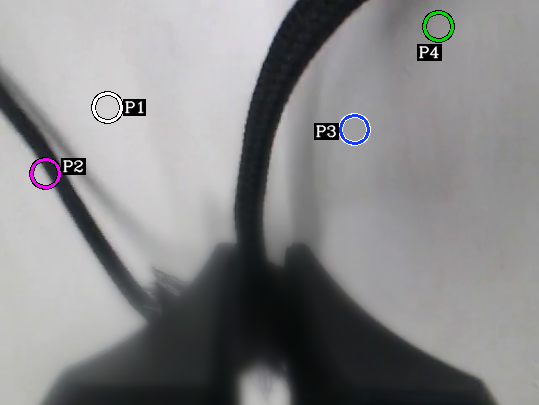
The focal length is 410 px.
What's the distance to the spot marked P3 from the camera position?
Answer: 13.4 cm
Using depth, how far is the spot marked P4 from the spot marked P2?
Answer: 15.7 cm
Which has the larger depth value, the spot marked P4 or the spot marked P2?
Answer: The spot marked P2
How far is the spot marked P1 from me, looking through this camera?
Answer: 15.4 cm
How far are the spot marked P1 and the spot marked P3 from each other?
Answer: 9.0 cm
